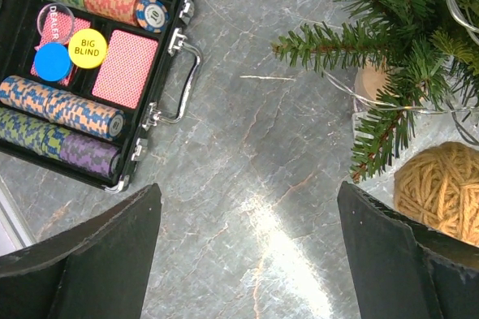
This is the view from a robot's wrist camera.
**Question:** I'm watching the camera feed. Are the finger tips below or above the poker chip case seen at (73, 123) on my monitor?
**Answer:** In the image, the finger tips are below the poker chip case seen at (73, 123).

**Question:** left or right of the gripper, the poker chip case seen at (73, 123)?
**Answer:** I'd say left.

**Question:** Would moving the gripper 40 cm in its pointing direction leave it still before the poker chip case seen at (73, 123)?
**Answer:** No

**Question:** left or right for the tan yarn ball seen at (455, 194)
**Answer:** That's right.

